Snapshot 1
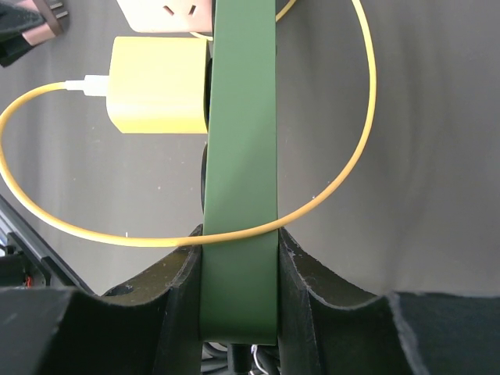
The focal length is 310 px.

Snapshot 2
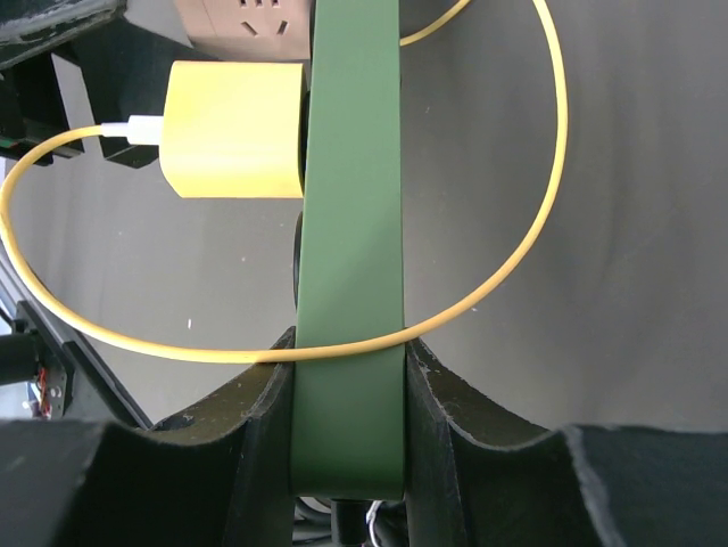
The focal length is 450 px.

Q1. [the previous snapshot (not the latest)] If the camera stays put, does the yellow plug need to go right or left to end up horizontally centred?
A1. right

